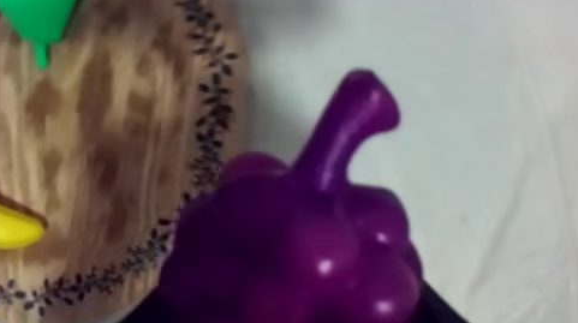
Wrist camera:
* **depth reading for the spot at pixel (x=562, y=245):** 16.2 in
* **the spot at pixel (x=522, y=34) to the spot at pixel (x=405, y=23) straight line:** 4.9 in
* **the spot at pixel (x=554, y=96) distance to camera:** 15.2 in
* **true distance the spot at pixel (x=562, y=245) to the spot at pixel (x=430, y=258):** 6.6 in
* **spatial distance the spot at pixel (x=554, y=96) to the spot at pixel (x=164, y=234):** 14.2 in
